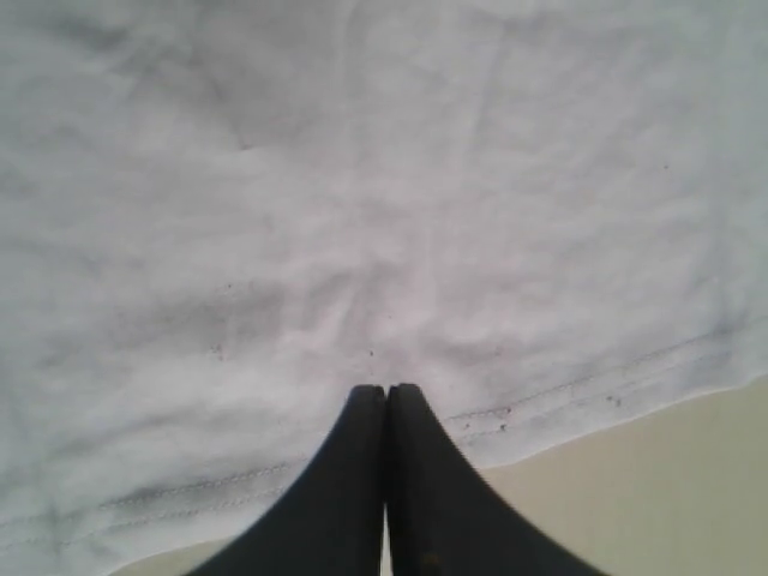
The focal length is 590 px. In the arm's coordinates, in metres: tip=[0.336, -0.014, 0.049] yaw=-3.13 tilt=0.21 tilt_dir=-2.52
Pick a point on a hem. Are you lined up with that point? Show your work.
Hem: pixel (576, 408)
Where the gripper would land: (347, 323)
Error right in the image ≈ 0.080 m
Error up in the image ≈ -0.033 m
Image right, in the arm's axes = (cos(yaw), sin(yaw)) = (cos(-3.13), sin(-3.13)) = (-1.000, -0.012)
Image up, in the arm's axes = (-sin(yaw), cos(yaw)) = (0.012, -1.000)
Move = error right × image right + error up × image up = 0.080 × (-1.000, -0.012) + (-0.033) × (0.012, -1.000) = (-0.080, 0.032) m
Goal = tip + move = (0.336, -0.014) + (-0.080, 0.032) = (0.256, 0.018) m
Distance to move = √((-0.080)² + 0.032²) = 0.086 m
Lined up (within 0.02 m)? 0.086 ≥ 0.02, so no
